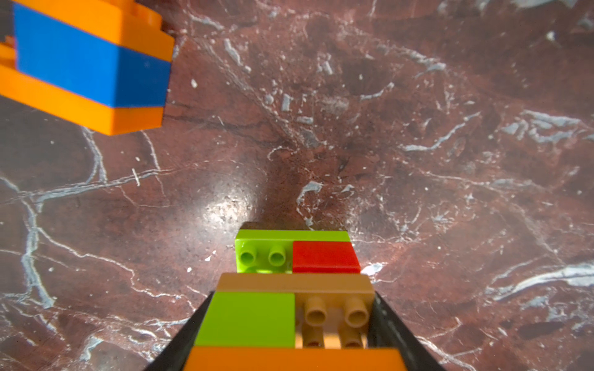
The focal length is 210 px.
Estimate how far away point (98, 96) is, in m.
0.072
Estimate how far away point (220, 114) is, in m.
0.103
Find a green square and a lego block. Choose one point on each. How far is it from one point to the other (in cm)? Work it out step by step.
Green square: at (263, 248), depth ≈ 11.3 cm
Lego block: at (246, 318), depth ≈ 7.2 cm
Offset in the image plane ≈ 1.1 cm
Depth offset = 11.3 - 7.2 = 4.1 cm
Total distance = sqrt(offset in the image plane^2 + depth offset^2) = sqrt(1.1^2 + 4.1^2) = 4.2 cm
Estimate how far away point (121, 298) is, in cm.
14.1
